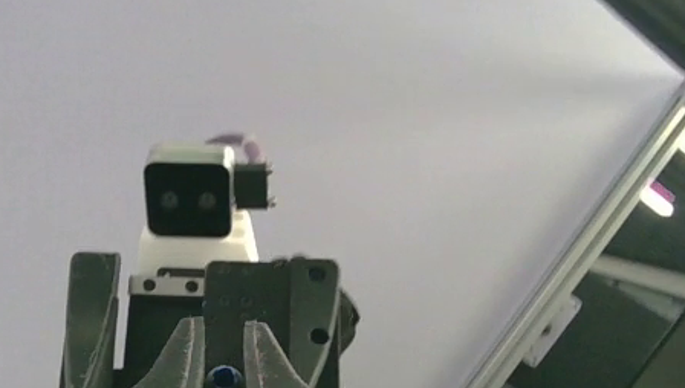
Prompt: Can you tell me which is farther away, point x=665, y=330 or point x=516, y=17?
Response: Point x=665, y=330

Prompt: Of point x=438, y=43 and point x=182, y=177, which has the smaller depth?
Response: Point x=182, y=177

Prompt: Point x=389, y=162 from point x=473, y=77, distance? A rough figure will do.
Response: 15cm

